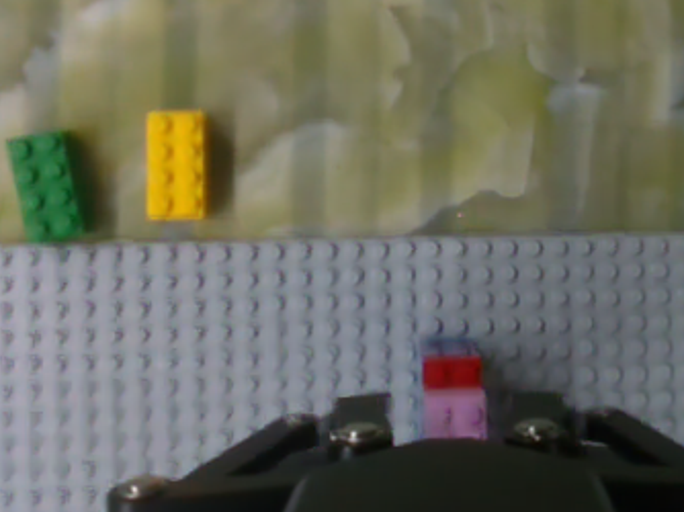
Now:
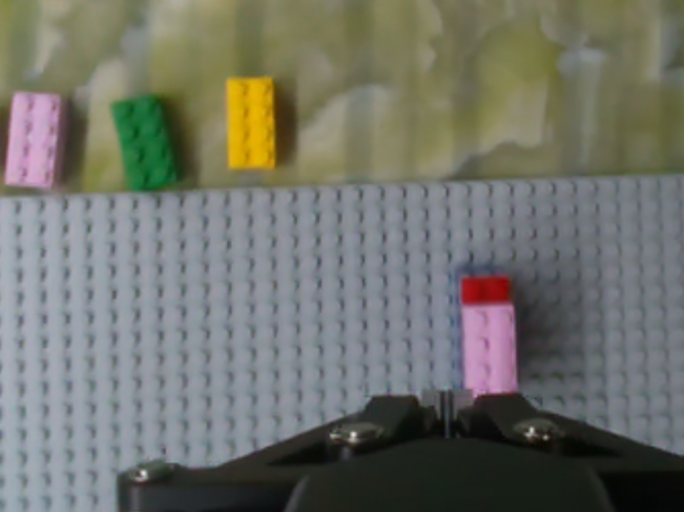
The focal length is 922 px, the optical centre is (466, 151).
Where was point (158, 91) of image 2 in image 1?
[67, 125]
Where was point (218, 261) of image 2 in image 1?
[133, 328]
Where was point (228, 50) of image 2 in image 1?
[153, 78]
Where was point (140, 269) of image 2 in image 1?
[40, 336]
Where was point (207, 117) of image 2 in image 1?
[125, 157]
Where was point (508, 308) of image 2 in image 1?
[479, 394]
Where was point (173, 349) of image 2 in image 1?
[78, 432]
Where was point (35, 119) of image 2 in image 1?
out of view
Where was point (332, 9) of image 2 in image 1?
[280, 31]
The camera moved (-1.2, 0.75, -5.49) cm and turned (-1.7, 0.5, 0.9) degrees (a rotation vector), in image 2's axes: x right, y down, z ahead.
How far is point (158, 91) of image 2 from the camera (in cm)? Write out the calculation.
Match in image 1: (67, 125)
Lens distortion: small
With the camera's turn undone = (67, 125) rotated by (1.7, -0.5, -0.9) degrees = (56, 104)
Disparity in x = 56 - 158 = -102 px
Pixels from centre = 56 - 466 = -410 px
Depth = (focal length * move right - pixels from centre * move ahead) / disparity = (922 * (-1.2) - (-410) * (-5.49)) / (-102) = (-1106.4 - 2250.9) / (-102) = -3357.3 / (-102) = 32.9 cm
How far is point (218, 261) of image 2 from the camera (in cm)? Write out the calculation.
Match in image 1: (133, 328)
Lens distortion: small
With the camera's turn undone = (133, 328) rotated by (1.7, -0.5, -0.9) degrees = (128, 306)
Disparity in x = 128 - 218 = -90 px
Pixels from centre = 128 - 466 = -338 px
Depth = (focal length * move right - pixels from centre * move ahead) / disparity = (922 * (-1.2) - (-338) * (-5.49)) / (-90) = (-1106.4 - 1855.62) / (-90) = -2962.02 / (-90) = 32.9 cm
